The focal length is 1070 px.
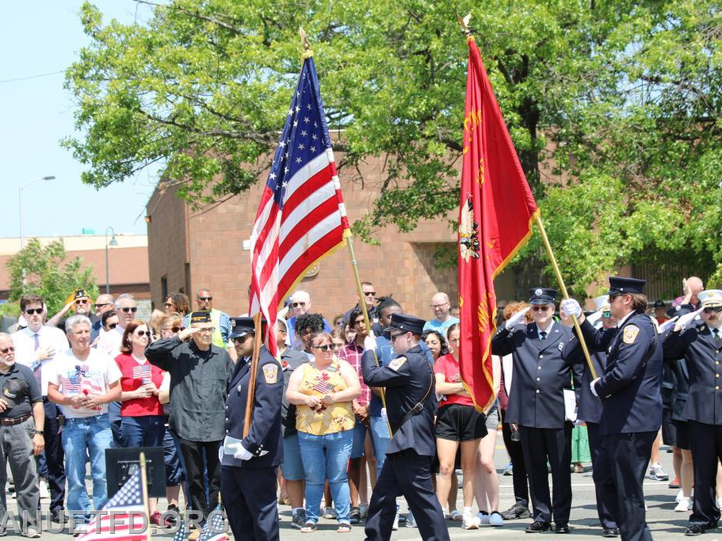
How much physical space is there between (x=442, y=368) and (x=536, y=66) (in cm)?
1013

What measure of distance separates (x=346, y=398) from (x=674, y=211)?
980 centimetres

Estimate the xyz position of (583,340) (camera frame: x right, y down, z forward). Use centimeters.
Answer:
(182, 57, 875)

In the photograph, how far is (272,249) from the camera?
8211 millimetres

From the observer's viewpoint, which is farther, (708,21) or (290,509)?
(708,21)

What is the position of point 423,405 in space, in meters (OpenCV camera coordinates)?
(0.48, 1.03, 8.17)

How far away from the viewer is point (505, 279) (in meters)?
32.4

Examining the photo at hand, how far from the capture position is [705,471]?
9320mm

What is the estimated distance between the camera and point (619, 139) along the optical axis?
18.6 meters

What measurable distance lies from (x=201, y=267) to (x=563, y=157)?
14.2 metres

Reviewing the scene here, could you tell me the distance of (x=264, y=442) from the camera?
7.57 metres

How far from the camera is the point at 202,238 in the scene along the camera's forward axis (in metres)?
30.7

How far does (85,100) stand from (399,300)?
37.0 feet

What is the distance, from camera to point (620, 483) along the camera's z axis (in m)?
8.24

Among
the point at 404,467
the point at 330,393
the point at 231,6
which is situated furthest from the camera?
the point at 231,6

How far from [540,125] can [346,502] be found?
11.1m

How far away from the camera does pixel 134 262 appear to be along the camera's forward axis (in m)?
80.1

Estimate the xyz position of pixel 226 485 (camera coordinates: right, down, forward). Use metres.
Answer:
(-0.97, 1.56, 7.75)

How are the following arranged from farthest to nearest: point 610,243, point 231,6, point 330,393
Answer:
point 231,6, point 610,243, point 330,393

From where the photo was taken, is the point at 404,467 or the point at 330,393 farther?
the point at 330,393

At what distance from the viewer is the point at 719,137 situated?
18886 millimetres

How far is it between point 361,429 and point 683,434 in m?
3.13

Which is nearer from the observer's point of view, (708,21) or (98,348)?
(98,348)
